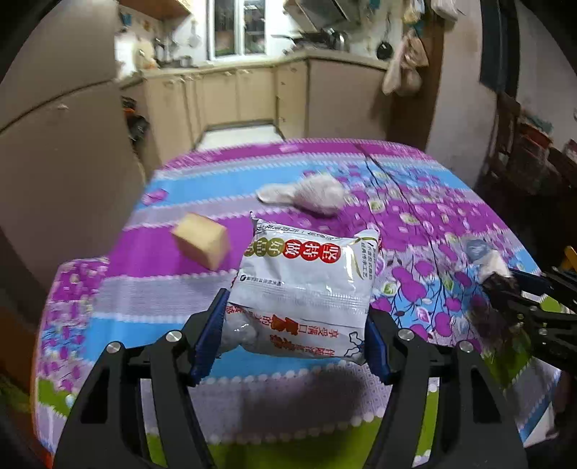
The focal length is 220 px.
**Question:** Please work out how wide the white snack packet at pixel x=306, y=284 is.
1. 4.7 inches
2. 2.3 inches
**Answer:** 2.

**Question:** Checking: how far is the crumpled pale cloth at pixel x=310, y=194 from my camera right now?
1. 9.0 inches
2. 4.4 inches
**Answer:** 1.

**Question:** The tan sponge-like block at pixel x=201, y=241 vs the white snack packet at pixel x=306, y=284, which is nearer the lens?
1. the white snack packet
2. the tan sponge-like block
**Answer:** 1.

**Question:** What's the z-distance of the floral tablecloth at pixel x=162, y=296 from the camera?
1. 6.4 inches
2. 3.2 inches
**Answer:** 1.

